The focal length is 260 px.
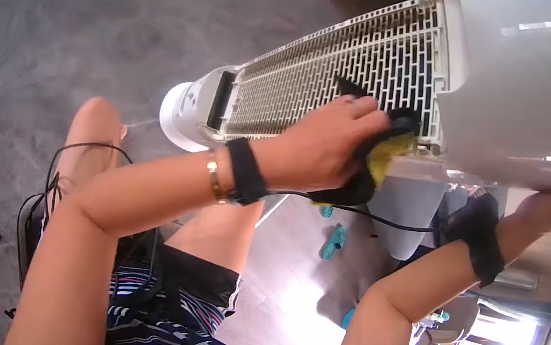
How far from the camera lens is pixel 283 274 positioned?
1.33 metres

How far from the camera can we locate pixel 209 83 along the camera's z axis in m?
0.58

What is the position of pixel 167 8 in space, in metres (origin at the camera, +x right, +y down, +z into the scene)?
(-0.429, -0.632, 0.799)

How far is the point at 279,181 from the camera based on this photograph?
0.23m

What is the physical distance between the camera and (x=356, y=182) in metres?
0.26

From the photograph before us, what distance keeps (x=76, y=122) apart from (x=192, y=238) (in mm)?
326

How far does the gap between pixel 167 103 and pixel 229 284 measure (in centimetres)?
68.2

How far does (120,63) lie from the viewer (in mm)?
757

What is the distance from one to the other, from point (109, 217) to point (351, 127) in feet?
0.79

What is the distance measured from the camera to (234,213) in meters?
0.54

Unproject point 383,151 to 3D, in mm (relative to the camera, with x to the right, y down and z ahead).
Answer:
(99, -17, 221)

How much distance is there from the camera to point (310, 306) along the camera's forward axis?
1485 millimetres

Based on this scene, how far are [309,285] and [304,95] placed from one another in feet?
4.45

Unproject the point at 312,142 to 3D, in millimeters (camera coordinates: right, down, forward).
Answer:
(32, -26, 223)

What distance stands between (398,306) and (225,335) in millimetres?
1268

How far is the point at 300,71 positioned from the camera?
15.52 inches

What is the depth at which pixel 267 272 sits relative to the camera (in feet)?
4.18
